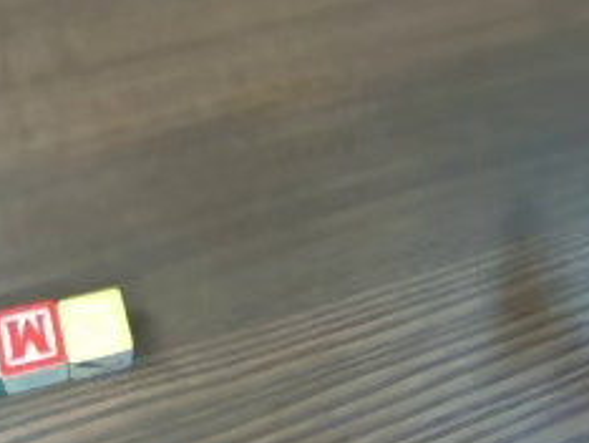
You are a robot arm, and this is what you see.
Query: Width across the yellow-faced cube at pixel (94, 323), please.
Result: It's about 2.8 centimeters across.
